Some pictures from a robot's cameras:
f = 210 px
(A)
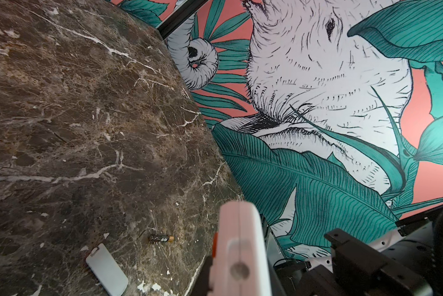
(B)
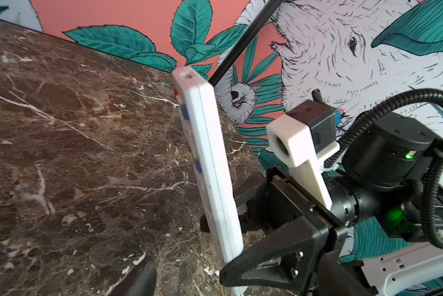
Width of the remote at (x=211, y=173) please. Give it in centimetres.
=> Close to 2.0 cm.
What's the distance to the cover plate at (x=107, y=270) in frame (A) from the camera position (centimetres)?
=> I'd say 24.5 cm.
